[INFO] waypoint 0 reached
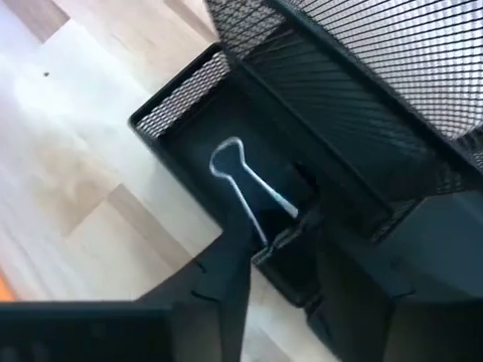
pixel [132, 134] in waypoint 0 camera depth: 18.4 cm
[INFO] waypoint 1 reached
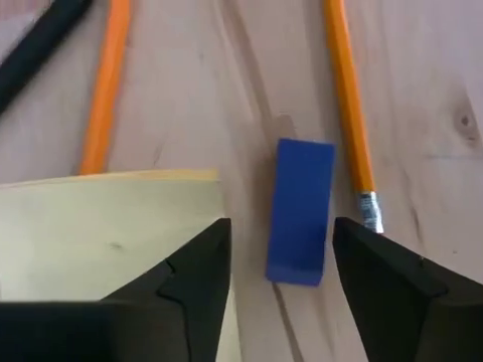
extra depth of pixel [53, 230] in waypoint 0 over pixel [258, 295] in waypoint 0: 2.5 cm
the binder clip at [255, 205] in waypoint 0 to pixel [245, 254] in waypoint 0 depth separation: 8.0 cm
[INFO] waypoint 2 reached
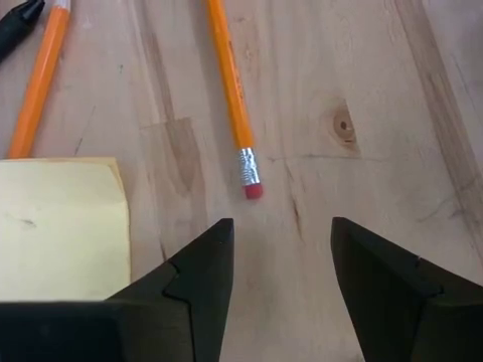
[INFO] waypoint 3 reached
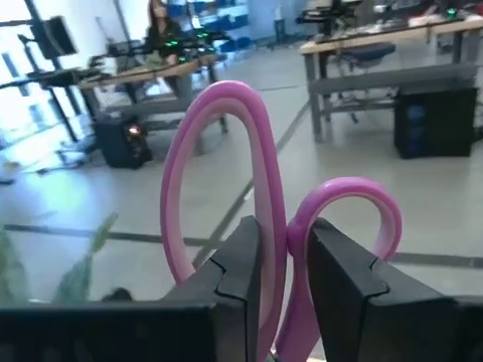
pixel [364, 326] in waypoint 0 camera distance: 7.1 cm
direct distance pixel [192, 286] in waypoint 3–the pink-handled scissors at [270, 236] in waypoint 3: 4.4 cm
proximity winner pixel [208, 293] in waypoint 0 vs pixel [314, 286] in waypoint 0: pixel [208, 293] in waypoint 0
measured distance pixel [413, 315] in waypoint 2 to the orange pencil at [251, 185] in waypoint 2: 8.0 cm
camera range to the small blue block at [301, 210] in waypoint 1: 10.5 cm
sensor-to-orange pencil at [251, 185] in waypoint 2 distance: 13.2 cm
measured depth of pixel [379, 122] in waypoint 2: 13.1 cm
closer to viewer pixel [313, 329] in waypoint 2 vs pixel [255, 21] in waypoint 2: pixel [313, 329] in waypoint 2
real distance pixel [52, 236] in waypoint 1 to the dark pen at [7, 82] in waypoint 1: 5.8 cm
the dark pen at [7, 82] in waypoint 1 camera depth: 12.1 cm
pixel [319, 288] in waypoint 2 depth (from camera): 12.3 cm
